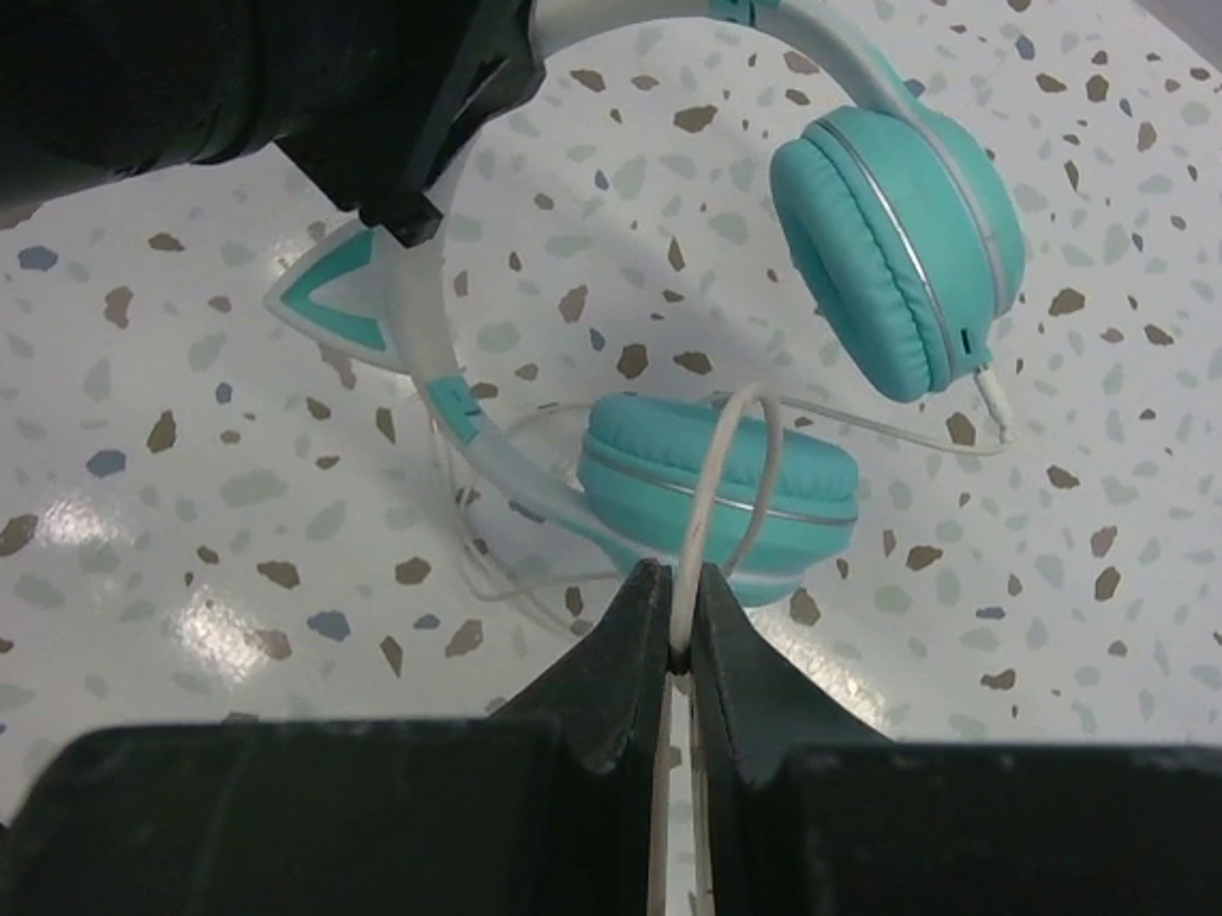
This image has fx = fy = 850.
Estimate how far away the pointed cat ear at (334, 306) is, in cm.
28.3
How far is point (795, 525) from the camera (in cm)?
25.4
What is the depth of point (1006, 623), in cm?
43.3
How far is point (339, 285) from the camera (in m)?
0.26
